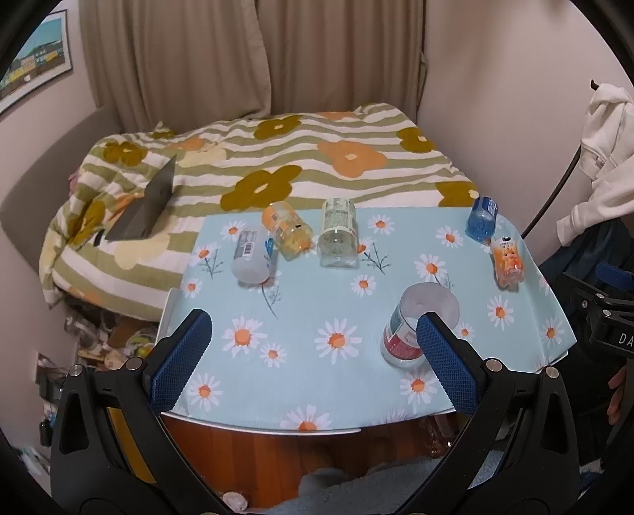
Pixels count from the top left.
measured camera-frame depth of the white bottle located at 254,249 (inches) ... 13.8
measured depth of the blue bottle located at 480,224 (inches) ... 15.9
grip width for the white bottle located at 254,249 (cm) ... 5.4
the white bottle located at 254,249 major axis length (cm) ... 9.3
